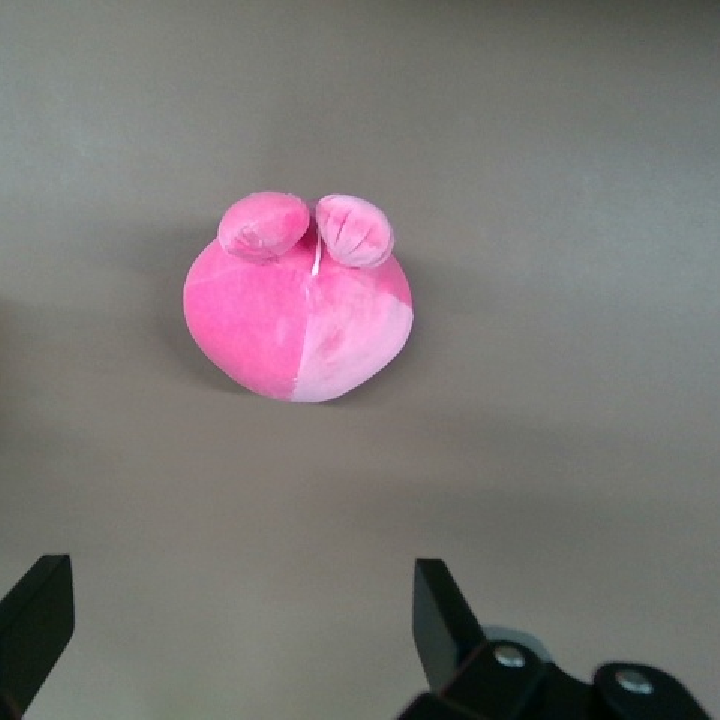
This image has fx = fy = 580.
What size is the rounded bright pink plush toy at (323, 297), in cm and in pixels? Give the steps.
Real size ≈ 17.9 cm
Opposite edges: (185, 297), (410, 297)
Size in pixels = 410 − 185 = 225 px
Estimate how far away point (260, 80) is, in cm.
51.1
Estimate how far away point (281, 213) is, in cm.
35.5
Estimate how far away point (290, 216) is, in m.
0.358
